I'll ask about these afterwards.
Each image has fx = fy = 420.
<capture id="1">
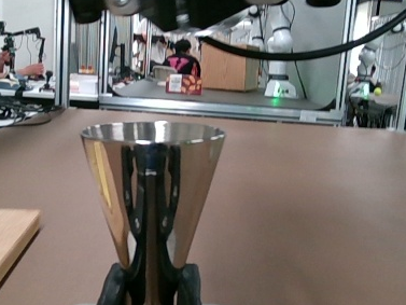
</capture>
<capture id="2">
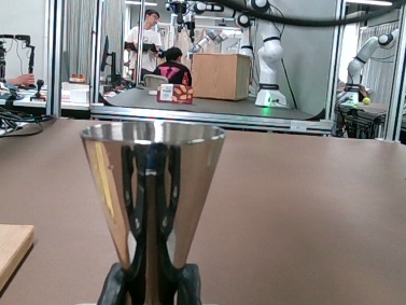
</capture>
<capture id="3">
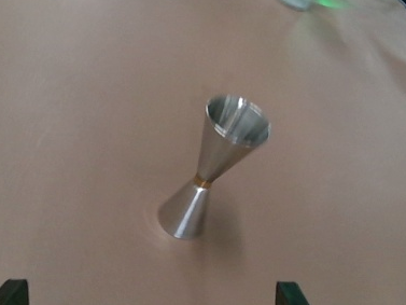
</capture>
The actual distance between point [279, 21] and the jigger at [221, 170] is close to 0.525 m.
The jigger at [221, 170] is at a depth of 0.302 m.
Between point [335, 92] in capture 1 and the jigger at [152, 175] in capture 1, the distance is 2.136 m.
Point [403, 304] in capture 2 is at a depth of 0.386 m.
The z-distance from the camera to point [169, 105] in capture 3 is 0.454 m.
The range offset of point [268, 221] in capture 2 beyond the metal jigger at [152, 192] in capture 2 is 0.455 m.
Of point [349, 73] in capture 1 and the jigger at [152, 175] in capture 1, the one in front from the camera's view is the jigger at [152, 175] in capture 1.
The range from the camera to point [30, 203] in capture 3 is 0.307 m.
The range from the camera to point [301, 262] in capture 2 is 0.453 m.
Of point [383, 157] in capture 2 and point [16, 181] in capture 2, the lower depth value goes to point [16, 181] in capture 2.
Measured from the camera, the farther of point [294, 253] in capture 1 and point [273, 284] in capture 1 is point [294, 253] in capture 1.
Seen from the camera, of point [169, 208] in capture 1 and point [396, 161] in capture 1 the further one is point [396, 161] in capture 1.
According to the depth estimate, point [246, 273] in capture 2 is 0.418 m from the camera.
